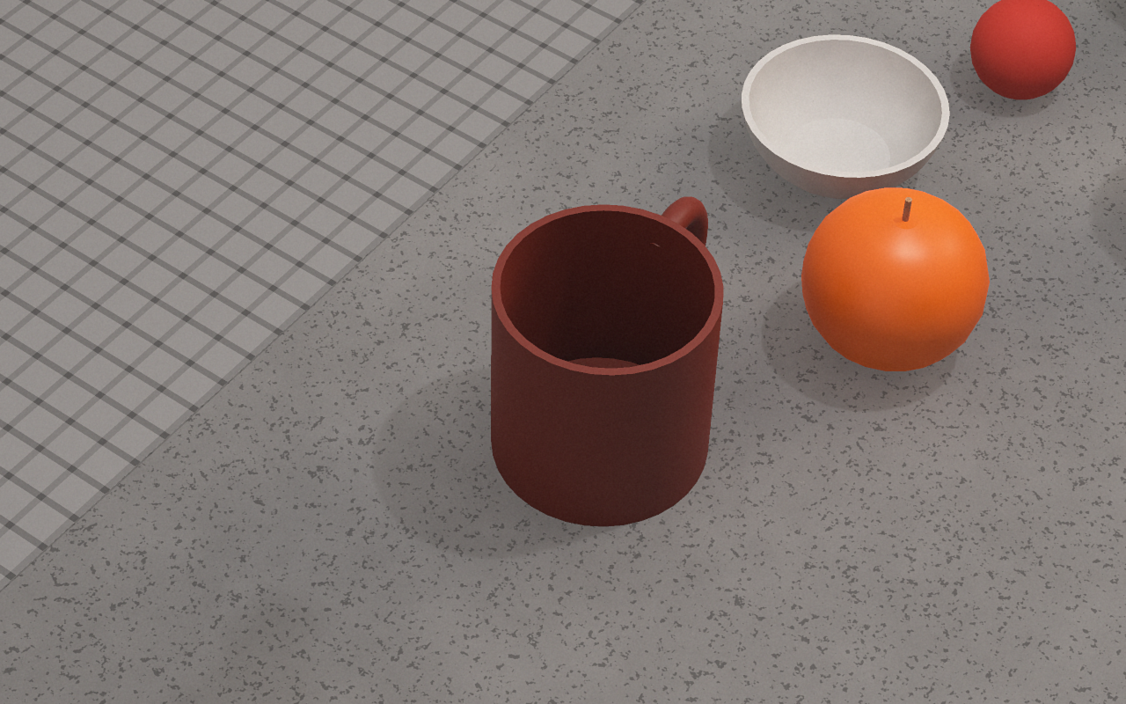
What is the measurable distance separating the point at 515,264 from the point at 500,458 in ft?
0.242

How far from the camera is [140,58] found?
2.085 meters

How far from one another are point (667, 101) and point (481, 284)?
12.8 centimetres

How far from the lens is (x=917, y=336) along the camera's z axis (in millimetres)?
926

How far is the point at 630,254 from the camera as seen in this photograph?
917 mm

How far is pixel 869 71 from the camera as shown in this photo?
1.046 metres

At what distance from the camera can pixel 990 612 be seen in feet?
2.928

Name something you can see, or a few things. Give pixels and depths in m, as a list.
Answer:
- mug (610,319): 0.944 m
- bowl (844,113): 1.050 m

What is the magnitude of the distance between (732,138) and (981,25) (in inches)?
4.39

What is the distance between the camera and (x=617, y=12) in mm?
2135

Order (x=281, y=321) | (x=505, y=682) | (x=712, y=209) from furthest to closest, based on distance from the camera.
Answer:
(x=281, y=321) → (x=712, y=209) → (x=505, y=682)

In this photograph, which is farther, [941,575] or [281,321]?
[281,321]

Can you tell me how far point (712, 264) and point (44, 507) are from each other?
99.3cm

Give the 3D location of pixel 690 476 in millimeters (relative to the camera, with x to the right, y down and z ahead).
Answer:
(45, 44, 918)

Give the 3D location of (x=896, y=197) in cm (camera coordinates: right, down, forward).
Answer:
(12.2, -5.6, 93.9)

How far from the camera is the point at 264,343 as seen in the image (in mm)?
1884

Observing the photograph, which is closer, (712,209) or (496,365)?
(496,365)

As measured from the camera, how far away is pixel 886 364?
940 millimetres
